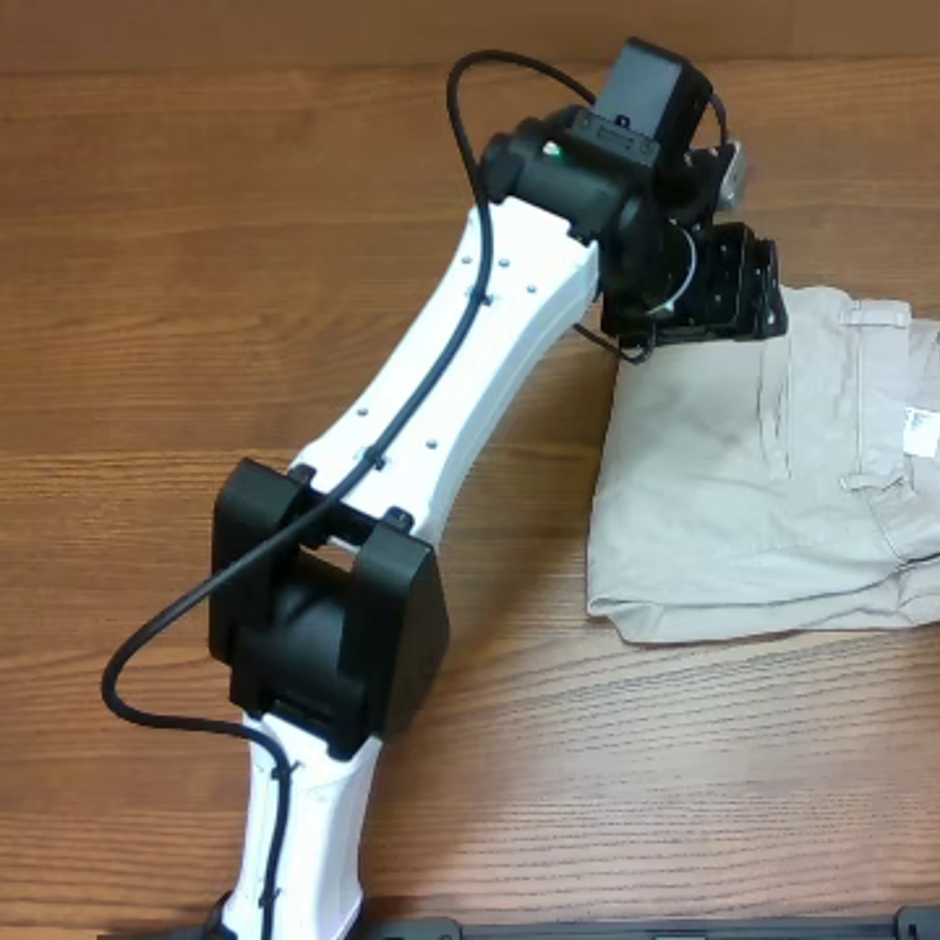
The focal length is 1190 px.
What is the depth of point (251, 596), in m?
0.508
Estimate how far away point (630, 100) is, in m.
0.638
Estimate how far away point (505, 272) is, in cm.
55.0
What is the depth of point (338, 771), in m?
0.557
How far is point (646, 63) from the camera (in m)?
0.637
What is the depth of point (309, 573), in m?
0.541
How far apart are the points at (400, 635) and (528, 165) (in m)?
0.239
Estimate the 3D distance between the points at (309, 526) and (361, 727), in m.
0.093
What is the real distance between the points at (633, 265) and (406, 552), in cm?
22.5
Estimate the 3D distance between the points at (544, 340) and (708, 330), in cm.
18.8
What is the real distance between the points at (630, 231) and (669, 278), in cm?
11.4
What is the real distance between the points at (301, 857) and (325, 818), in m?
0.035
